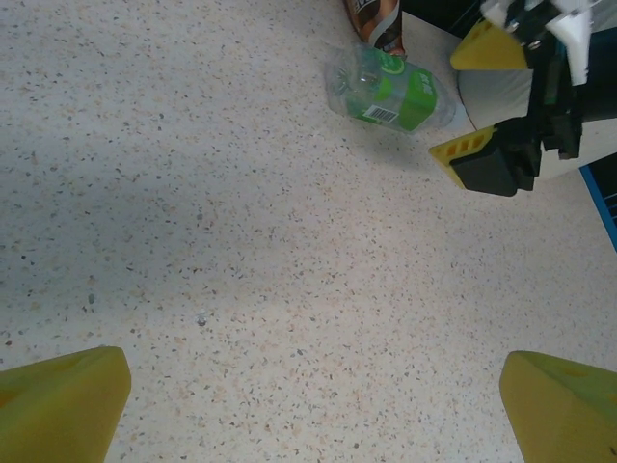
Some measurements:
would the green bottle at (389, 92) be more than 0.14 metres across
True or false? false
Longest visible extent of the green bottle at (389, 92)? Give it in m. 0.143 metres
